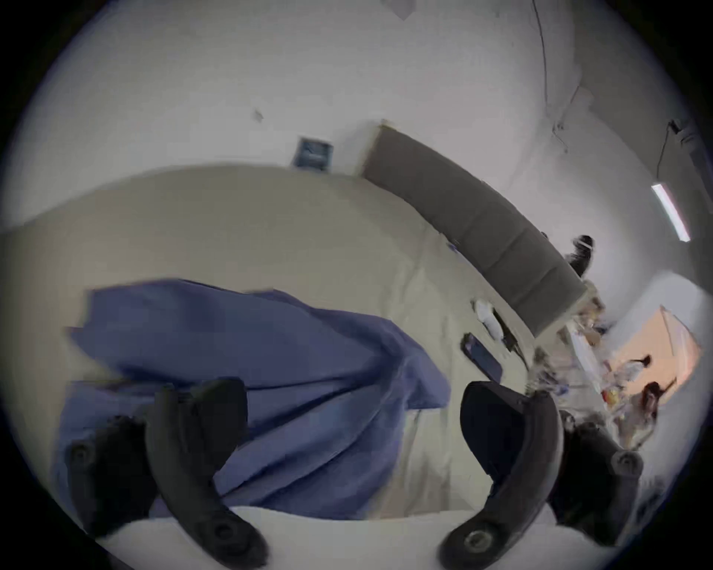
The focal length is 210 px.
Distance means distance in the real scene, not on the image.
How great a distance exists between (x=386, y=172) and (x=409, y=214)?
294mm

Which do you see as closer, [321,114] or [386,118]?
[321,114]

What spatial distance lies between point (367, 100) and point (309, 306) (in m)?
1.035

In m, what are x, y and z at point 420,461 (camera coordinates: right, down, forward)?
(0.095, 0.265, 0.235)

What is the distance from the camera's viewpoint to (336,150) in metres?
0.921

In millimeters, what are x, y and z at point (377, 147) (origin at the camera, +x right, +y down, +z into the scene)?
(106, -706, 924)

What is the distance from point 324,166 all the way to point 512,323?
1.078 m

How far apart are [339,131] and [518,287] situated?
1.038 meters

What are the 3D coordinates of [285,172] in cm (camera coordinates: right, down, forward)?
(-28.4, -44.9, 72.4)

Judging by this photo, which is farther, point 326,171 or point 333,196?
point 326,171

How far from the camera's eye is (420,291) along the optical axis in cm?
51.2

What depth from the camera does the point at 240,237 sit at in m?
0.389

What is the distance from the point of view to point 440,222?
79.9cm

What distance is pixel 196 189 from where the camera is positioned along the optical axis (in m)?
0.436

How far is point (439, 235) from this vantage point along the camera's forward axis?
30.55 inches

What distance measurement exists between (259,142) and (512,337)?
1178mm

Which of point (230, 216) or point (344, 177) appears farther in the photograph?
point (344, 177)

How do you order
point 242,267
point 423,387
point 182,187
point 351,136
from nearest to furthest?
point 423,387 → point 242,267 → point 182,187 → point 351,136

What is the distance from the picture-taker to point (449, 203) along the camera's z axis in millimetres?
756

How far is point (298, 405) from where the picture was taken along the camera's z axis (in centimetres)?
21.2

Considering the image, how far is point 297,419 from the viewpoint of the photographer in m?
0.194

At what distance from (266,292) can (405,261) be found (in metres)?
0.382

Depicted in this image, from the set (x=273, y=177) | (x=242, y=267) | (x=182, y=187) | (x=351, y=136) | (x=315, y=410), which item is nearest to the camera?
(x=315, y=410)
